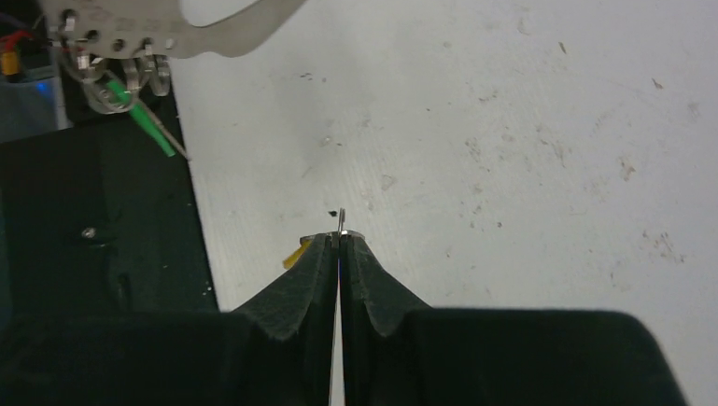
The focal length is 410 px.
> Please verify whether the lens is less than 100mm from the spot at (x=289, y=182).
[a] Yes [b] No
b
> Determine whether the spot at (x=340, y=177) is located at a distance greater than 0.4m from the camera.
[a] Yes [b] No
b
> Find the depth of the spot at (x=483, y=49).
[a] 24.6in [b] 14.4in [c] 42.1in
b
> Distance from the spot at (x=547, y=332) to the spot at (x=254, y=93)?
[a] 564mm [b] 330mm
b
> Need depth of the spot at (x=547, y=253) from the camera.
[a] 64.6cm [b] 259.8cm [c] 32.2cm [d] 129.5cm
c
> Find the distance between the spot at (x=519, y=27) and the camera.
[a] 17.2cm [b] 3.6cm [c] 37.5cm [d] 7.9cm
c
